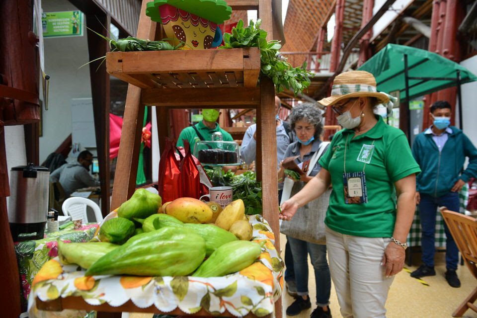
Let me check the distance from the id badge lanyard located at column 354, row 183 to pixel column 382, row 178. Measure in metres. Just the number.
0.14
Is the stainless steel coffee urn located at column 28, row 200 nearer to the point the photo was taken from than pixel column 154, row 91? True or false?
false
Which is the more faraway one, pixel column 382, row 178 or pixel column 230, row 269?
pixel column 382, row 178
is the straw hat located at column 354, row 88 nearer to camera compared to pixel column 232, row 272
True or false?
false
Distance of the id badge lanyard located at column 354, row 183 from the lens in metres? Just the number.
1.89
